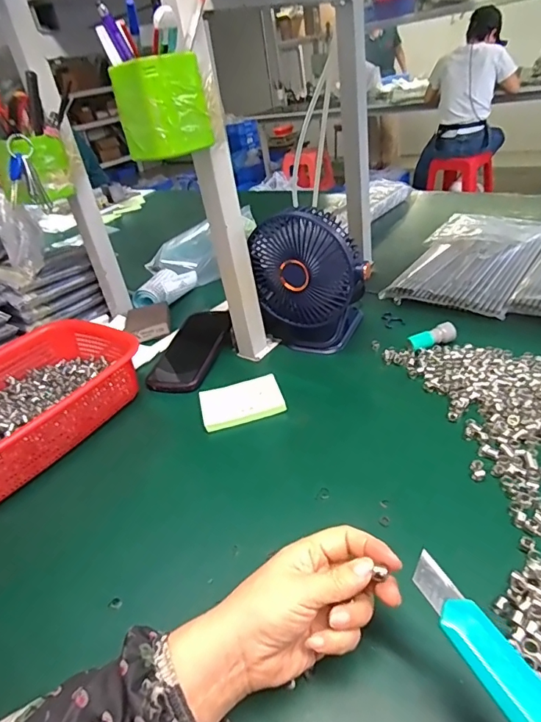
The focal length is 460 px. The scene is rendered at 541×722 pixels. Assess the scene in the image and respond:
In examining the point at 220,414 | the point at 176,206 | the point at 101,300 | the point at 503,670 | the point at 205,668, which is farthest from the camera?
the point at 176,206

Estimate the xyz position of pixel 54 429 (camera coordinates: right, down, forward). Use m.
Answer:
(-0.238, 0.075, 0.511)

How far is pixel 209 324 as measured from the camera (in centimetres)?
73.0

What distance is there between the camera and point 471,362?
0.56 meters

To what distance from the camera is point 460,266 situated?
753mm

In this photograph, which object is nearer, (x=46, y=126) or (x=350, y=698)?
(x=350, y=698)

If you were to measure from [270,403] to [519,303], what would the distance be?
38.8 cm

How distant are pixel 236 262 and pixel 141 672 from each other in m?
0.44

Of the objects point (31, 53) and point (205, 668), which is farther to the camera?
point (31, 53)

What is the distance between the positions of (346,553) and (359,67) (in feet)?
2.30

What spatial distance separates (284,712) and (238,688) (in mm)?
45

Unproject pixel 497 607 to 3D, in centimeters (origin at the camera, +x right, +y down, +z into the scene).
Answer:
(15.7, 17.1, 32.2)

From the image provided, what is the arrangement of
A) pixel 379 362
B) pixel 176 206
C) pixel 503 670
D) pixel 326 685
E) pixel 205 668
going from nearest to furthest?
pixel 503 670
pixel 205 668
pixel 326 685
pixel 379 362
pixel 176 206

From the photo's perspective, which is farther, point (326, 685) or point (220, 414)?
point (220, 414)

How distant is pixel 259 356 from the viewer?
0.66 meters

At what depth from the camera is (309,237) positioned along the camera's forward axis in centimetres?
57.8

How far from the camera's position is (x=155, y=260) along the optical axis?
3.480 ft

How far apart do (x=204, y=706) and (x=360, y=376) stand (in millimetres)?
403

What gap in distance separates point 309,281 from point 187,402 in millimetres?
216

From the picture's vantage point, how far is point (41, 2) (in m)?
0.60

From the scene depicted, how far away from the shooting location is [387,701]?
286 mm

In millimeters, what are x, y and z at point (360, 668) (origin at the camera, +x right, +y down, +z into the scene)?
(59, 202, 305)

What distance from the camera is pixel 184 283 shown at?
874mm
